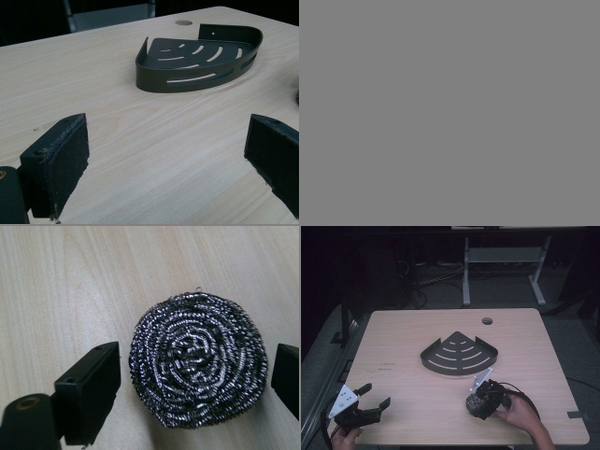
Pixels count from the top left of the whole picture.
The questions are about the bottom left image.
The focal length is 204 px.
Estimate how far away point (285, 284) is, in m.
0.121
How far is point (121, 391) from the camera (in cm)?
11.5
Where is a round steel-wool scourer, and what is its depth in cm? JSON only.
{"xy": [198, 361], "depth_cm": 7.9}
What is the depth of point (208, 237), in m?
0.129
